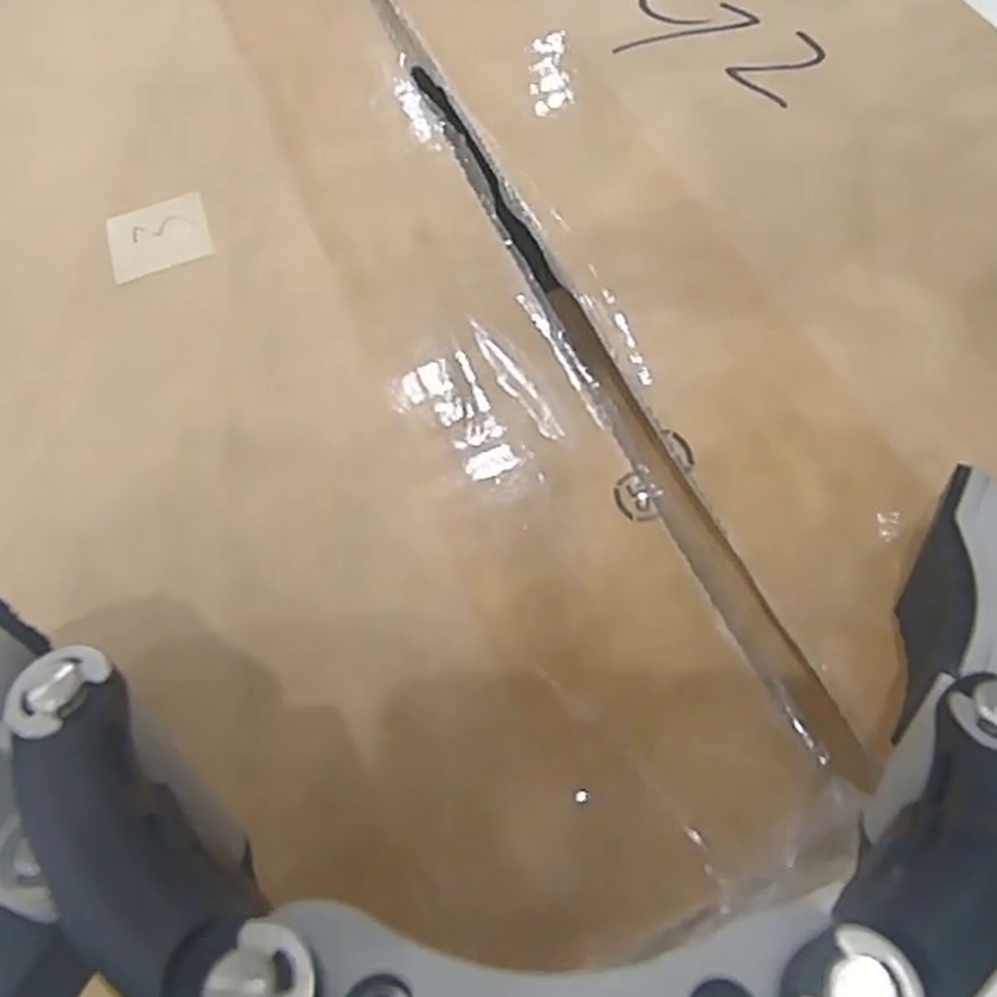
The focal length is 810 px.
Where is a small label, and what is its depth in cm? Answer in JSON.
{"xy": [152, 238], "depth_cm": 16.4}
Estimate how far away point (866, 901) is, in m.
0.07
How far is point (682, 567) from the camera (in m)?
0.12
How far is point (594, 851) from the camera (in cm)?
10.5
